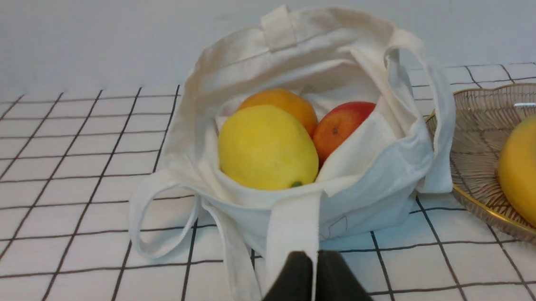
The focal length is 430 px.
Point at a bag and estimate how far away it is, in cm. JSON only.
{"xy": [320, 52], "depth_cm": 37.6}
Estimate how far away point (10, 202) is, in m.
0.377
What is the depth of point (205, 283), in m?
0.306
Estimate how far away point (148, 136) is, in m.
0.463
